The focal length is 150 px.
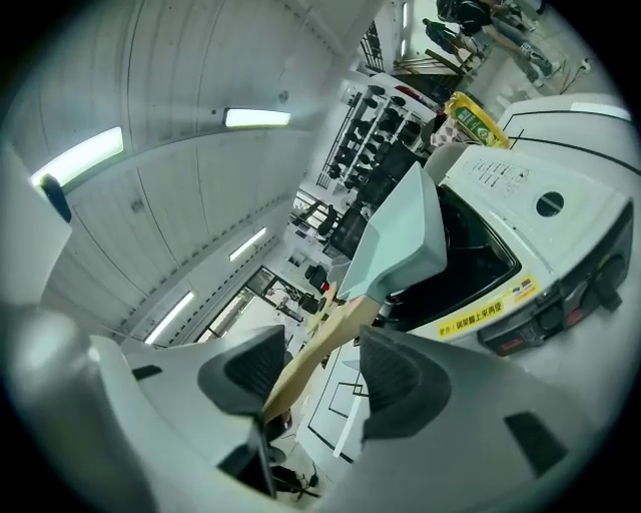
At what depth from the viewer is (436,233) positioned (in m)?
0.102

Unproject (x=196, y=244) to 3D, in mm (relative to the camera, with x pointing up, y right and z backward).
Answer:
(184, -2065, -2116)

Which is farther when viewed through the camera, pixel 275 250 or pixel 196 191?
pixel 275 250

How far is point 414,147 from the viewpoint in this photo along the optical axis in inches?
71.89

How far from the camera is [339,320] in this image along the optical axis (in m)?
0.114

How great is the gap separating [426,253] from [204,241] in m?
3.035

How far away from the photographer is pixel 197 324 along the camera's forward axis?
9.572 ft

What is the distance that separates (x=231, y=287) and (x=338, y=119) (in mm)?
7494

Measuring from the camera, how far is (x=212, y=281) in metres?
3.092

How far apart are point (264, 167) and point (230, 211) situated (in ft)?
3.511

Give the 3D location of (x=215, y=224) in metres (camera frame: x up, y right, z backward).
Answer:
(0.546, -1.835, -2.325)

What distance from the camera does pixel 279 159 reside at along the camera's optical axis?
2824 mm

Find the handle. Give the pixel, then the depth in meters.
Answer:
[322, 341], 0.106 meters

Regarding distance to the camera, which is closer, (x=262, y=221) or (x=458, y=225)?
(x=458, y=225)

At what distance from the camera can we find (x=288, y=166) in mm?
3327

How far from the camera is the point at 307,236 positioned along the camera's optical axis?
516.0 cm

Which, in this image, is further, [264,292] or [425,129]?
[264,292]

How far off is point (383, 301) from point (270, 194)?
3.852 m
